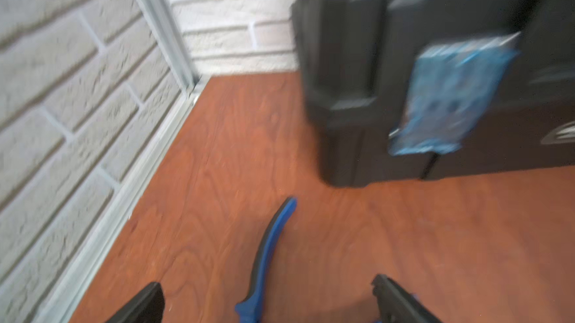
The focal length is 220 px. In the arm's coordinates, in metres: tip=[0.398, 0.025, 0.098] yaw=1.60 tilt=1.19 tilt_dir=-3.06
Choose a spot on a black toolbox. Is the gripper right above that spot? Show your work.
Black toolbox: pixel (372, 9)
Where the gripper would land: (294, 316)
Offset right in the picture ~ 0.059 m
Offset up in the picture ~ 0.097 m
Picture right, in the arm's axes = (cos(yaw), sin(yaw)) = (cos(1.60), sin(1.60)) = (-0.029, 1.000)
Picture up, in the arm's axes = (-sin(yaw), cos(yaw)) = (-1.000, -0.029)
Move = offset right * picture right + offset up * picture up = 0.059 * (-0.029, 1.000) + 0.097 * (-1.000, -0.029) = (-0.099, 0.056) m
Goal = tip + move = (0.398, 0.025) + (-0.099, 0.056) = (0.299, 0.081) m
Length of the move = sqrt((-0.099)**2 + 0.056**2) = 0.114 m
Lined up (within 0.02 m)? 0.114 >= 0.02, so no
